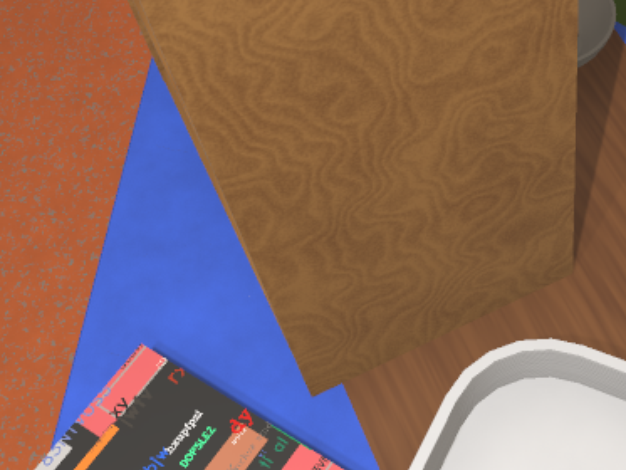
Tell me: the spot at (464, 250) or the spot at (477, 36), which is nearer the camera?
The spot at (477, 36)
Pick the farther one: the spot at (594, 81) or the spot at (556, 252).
The spot at (594, 81)
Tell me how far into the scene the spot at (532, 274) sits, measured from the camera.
765 millimetres
